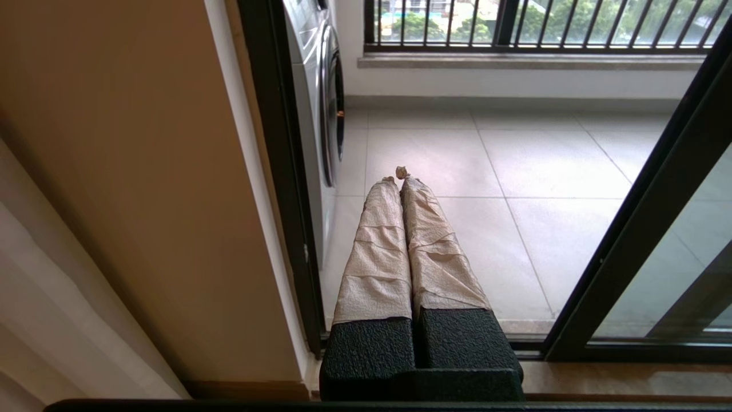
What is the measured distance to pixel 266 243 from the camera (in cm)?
55.0

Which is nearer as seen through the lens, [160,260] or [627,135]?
[160,260]

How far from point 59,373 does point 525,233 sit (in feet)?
4.409

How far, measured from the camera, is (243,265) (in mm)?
572

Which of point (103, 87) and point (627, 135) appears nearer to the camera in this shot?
point (103, 87)

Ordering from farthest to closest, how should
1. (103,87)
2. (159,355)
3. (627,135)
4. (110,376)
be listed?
(627,135) > (159,355) > (110,376) > (103,87)

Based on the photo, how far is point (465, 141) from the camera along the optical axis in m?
1.806

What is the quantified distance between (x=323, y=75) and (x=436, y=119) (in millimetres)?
1145

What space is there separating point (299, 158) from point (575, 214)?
1.266m

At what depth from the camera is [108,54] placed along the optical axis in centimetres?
36.8

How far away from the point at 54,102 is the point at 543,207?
1.503 meters

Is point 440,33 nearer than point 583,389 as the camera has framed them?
No

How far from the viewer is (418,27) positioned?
188.3 centimetres

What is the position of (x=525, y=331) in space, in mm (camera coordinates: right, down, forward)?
(469, 352, 1093)

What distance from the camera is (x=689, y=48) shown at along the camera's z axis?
1.915 meters

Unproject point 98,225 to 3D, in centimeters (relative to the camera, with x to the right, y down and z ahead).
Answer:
(-36.7, 1.8, 50.1)

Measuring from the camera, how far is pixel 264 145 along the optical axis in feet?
1.768

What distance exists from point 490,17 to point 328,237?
1.421 meters

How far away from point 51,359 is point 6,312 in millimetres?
92

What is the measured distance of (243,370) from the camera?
2.565ft

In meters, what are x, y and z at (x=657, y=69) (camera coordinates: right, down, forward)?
(1.473, -0.722, 1.861)

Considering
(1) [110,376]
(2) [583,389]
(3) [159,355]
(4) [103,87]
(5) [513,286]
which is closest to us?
(4) [103,87]

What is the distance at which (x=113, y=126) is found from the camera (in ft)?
1.363
